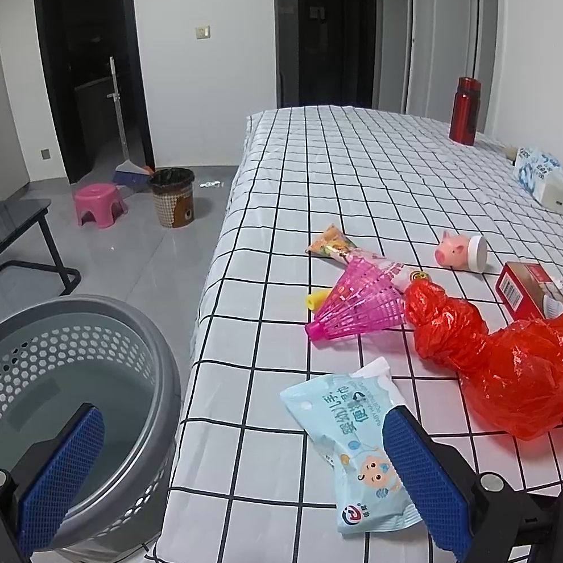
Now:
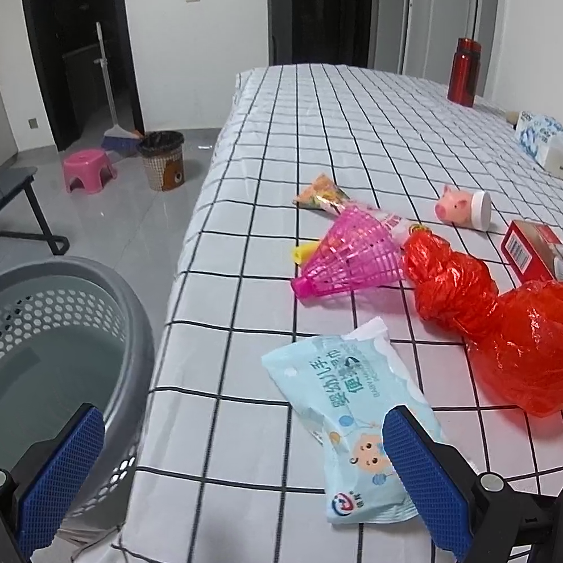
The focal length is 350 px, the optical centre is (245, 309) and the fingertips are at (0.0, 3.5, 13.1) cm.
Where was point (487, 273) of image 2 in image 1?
[478, 315]
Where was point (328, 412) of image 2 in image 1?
[339, 438]
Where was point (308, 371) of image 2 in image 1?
[321, 404]
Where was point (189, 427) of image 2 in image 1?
[217, 453]
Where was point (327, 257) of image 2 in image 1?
[337, 304]
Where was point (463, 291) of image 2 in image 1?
[456, 333]
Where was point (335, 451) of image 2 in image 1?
[344, 471]
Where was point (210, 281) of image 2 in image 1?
[233, 324]
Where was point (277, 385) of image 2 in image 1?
[294, 417]
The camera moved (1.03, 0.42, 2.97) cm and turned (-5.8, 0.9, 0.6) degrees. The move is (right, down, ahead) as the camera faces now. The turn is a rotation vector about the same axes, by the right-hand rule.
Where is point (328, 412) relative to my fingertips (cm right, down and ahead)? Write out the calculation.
Match in image 1: (339, 438)
Lens distortion: too large to triangulate
Depth by eye ≈ 14.5 cm
Right of the camera ≈ 3.6 cm
Down from the camera ≈ 4.5 cm
From the fingertips = (right, down, depth) - fingertips = (3.6, 4.5, 14.5) - (0.0, 3.5, 13.1) = (3.6, 1.0, 1.4) cm
Between the fingers? maybe
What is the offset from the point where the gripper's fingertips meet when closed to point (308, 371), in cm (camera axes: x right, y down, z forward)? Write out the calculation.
Match in image 1: (321, 404)
Lens distortion: small
With the camera's turn undone = (321, 404) rotated by (5.8, -0.9, -0.6) degrees = (314, 366)
Disparity in x = 314 - 308 = 6 px, too small to triangulate
Depth by eye ≈ 16.6 cm
Right of the camera = (x - centre x) · depth / focal length = (308 - 245) · 16.6 / 350 = 3.0 cm
Down from the camera = (y - centre y) · depth / focal length = (371 - 309) · 16.6 / 350 = 2.9 cm
From the fingertips = (right, down, depth) - fingertips = (3.0, 2.9, 16.6) - (0.0, 3.5, 13.1) = (3.0, -0.6, 3.5) cm
Between the fingers? no
